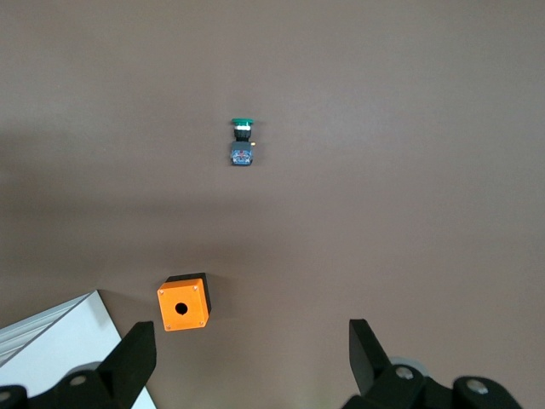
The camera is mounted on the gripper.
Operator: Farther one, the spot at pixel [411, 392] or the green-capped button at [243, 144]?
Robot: the green-capped button at [243, 144]
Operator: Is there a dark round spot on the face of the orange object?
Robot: Yes, there is.
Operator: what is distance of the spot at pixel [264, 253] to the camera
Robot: 0.620 m
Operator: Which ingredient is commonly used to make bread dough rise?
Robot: Yeast.
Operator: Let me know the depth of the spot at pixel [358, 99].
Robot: 0.573 m
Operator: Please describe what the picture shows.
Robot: The picture shows a plain brownish-grey surface holding several objects, including an orange block-like item, a small green-topped item and a white flat-faced object, with black gripper fingers at the lower edge.
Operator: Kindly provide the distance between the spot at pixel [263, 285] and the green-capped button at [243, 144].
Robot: 0.269 m
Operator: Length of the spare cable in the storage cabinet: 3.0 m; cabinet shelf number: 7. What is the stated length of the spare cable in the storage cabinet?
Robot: The stated length of the spare cable is 3.0 m.
